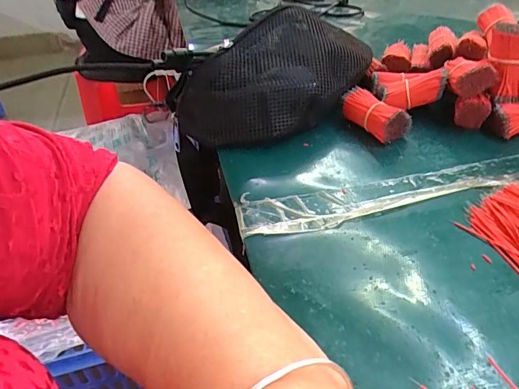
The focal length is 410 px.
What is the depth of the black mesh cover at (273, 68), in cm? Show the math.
Edge pixels: (196, 141), (343, 29)
Physical span ~ 19.5 cm
Apparent span = sqrt((343 - 196)**2 + (141 - 29)**2) = 185 px
Depth = focal length * physical span / apparent span = 410 * 19.5 / 185 = 43.2 cm
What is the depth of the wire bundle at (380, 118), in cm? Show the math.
Edge pixels: (343, 99), (405, 133)
Physical span ~ 7.4 cm
Apparent span = sqrt((405 - 343)**2 + (133 - 99)**2) = 71 px
Depth = focal length * physical span / apparent span = 410 * 7.4 / 71 = 42.7 cm
